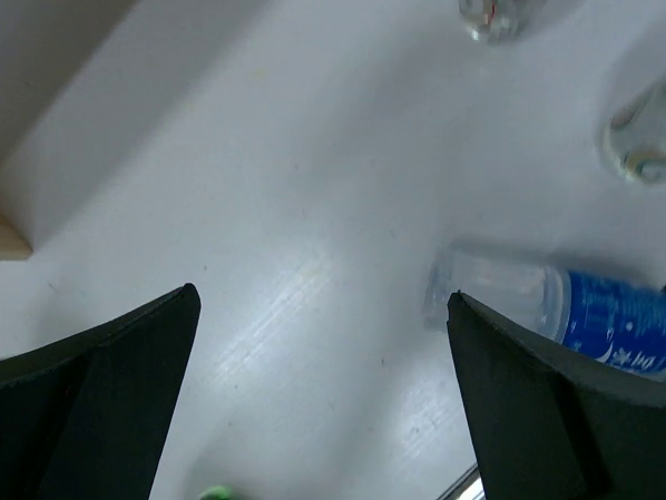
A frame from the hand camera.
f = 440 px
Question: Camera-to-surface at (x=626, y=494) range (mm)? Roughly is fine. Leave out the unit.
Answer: 61

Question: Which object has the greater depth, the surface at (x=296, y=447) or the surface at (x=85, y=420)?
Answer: surface at (x=296, y=447)

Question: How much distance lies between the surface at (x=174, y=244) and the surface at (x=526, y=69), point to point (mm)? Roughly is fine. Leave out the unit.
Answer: 344

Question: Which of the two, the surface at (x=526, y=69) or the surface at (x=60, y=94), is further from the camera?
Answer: surface at (x=60, y=94)

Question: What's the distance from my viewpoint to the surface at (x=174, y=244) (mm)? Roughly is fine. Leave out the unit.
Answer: 407

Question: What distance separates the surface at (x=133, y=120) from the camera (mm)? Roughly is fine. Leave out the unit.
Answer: 419

